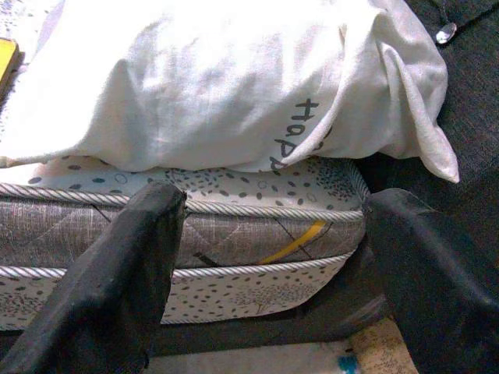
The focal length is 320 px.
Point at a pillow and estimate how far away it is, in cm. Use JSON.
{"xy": [235, 86], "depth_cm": 22.9}
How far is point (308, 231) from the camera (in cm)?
31.3
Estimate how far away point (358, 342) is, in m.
0.666
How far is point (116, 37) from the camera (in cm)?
21.8
